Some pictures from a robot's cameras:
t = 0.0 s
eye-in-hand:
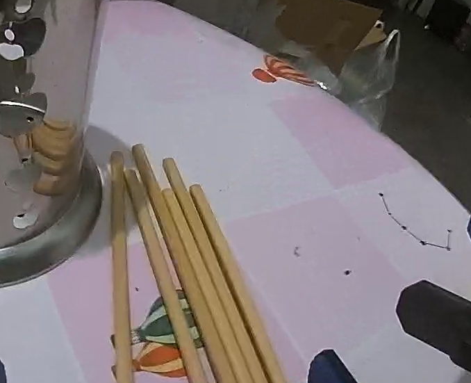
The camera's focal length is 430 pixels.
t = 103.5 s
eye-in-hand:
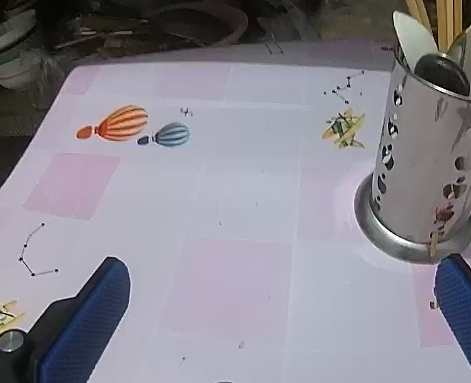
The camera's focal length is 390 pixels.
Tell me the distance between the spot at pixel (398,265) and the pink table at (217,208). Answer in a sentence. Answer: The segment joining the spot at pixel (398,265) and the pink table at (217,208) has a length of 17.2 centimeters.
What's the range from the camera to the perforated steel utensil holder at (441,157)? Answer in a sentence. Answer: From the lens, the perforated steel utensil holder at (441,157) is about 22.6 centimeters away.
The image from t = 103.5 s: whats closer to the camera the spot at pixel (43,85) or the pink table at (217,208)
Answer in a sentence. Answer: Comparing how far the spot at pixel (43,85) and the pink table at (217,208) are from the camera, the nearer is the pink table at (217,208).
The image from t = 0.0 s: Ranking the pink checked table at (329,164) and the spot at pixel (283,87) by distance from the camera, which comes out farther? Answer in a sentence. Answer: Of the pink checked table at (329,164) and the spot at pixel (283,87), the one sitting further away is the spot at pixel (283,87).
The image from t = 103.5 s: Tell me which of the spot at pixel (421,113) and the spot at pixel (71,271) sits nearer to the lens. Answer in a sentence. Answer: Looking at the spot at pixel (421,113) and the spot at pixel (71,271), the camera sits closer to the spot at pixel (421,113).
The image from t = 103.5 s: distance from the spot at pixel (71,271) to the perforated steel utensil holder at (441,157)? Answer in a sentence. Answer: The spot at pixel (71,271) and the perforated steel utensil holder at (441,157) sit about 31.9 centimeters from each other.
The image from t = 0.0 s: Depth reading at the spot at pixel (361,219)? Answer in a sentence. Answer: The spot at pixel (361,219) has a depth from the camera of 28.3 centimeters.
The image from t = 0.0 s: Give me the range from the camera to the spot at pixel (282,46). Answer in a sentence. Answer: The z-distance from the camera to the spot at pixel (282,46) is 69.7 centimeters.
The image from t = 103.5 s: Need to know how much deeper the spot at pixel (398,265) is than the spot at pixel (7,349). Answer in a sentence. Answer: The spot at pixel (398,265) sits deeper in the scene than the spot at pixel (7,349), by 23.0 centimeters.
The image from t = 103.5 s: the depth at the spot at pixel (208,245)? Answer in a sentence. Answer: Measured from the camera, the spot at pixel (208,245) is 34.0 centimeters away.
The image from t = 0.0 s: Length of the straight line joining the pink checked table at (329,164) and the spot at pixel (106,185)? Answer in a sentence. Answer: A string stretched from the pink checked table at (329,164) to the spot at pixel (106,185) would measure 16.7 centimeters.
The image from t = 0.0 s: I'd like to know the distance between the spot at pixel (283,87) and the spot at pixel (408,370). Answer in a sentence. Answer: The vector from the spot at pixel (283,87) to the spot at pixel (408,370) has a length of 25.6 centimeters.
